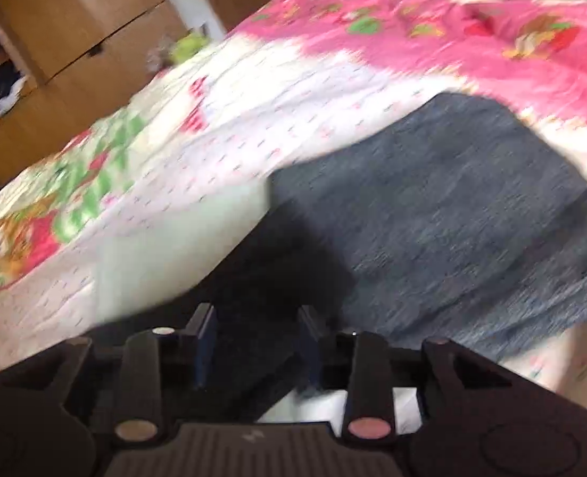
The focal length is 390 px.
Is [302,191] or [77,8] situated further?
[77,8]

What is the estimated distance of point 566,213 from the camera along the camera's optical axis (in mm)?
203

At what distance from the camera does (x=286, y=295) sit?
0.23 m

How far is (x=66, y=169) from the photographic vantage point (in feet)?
2.86

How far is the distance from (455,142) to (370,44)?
1.211 feet

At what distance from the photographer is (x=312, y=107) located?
44.6 centimetres

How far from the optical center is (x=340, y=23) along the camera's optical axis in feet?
2.36

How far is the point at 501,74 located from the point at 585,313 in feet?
0.99

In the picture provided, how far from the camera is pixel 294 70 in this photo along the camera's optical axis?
0.61m

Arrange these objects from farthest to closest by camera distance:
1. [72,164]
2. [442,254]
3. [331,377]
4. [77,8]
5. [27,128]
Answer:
1. [27,128]
2. [77,8]
3. [72,164]
4. [442,254]
5. [331,377]

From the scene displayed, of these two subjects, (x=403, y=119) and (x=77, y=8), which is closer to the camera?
(x=403, y=119)

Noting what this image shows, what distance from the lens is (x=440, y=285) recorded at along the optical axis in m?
0.21

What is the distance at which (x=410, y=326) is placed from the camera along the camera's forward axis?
201mm

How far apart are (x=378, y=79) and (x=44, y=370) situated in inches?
19.19

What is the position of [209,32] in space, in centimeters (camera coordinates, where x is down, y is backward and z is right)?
(-148.2, -253.0, -57.9)

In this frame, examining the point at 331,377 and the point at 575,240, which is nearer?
the point at 331,377

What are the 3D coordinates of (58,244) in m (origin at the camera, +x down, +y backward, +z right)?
(0.013, -0.578, -0.389)

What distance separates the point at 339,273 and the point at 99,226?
44.0 centimetres

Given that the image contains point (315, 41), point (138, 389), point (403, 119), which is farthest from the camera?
point (315, 41)

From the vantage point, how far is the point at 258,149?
45.2 cm

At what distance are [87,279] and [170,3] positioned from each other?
2054 millimetres

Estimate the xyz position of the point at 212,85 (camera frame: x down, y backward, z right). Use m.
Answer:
(-0.293, -0.711, -0.153)

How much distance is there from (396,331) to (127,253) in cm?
24.6
